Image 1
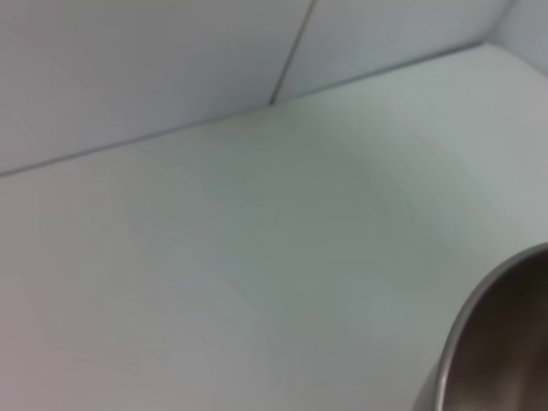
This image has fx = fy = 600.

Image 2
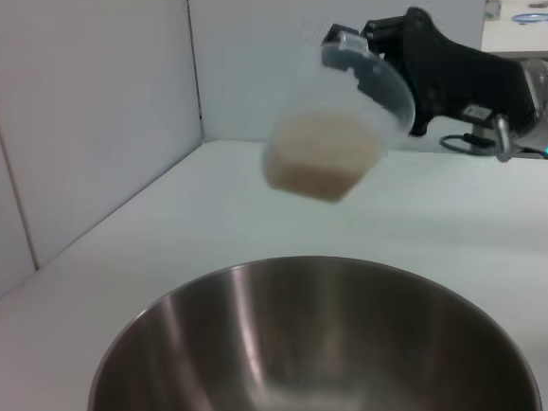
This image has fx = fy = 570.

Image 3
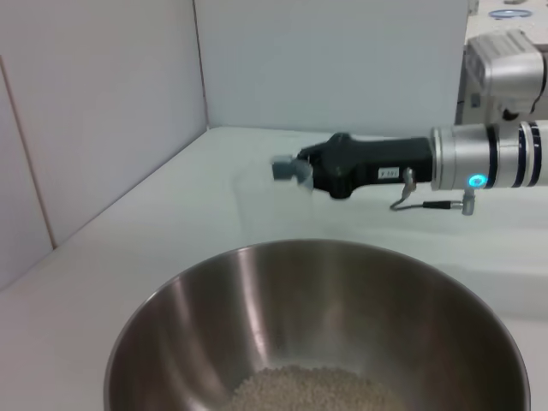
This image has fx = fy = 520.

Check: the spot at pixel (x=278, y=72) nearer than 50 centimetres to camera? no
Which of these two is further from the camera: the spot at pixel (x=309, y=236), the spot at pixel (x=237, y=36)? the spot at pixel (x=237, y=36)
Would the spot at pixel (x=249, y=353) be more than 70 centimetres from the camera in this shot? no
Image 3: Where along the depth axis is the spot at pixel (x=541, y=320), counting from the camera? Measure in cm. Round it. 43 centimetres
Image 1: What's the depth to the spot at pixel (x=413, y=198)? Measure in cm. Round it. 47 centimetres
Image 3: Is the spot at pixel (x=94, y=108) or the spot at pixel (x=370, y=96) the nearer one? the spot at pixel (x=94, y=108)
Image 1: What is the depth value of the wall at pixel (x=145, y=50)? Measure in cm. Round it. 36 centimetres
